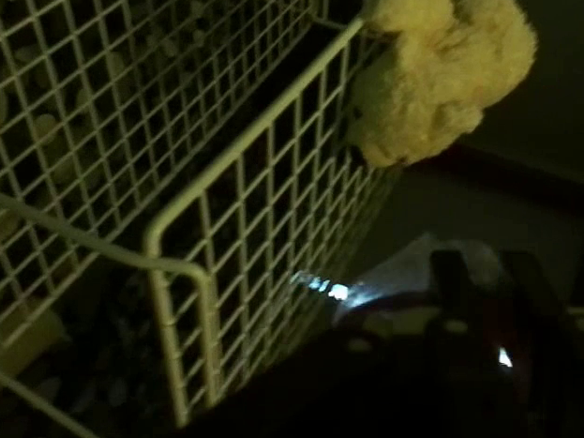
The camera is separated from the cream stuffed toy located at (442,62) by 40.3 cm.
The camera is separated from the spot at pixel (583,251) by 161.6 cm.
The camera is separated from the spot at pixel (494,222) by 179.8 cm.
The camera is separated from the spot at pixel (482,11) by 43.0 cm.
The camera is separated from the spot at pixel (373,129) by 39.3 cm.
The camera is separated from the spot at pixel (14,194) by 49.0 cm.
